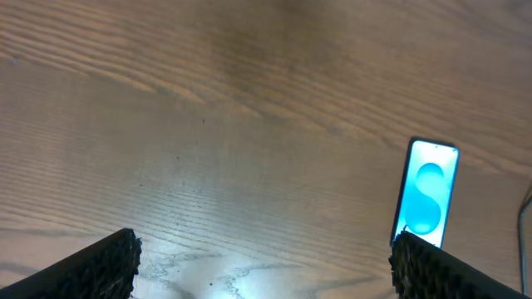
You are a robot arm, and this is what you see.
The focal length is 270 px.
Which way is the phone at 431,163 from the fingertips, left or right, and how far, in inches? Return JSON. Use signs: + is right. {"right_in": 9.0}
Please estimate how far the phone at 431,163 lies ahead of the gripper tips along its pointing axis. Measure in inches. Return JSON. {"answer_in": 10.2}
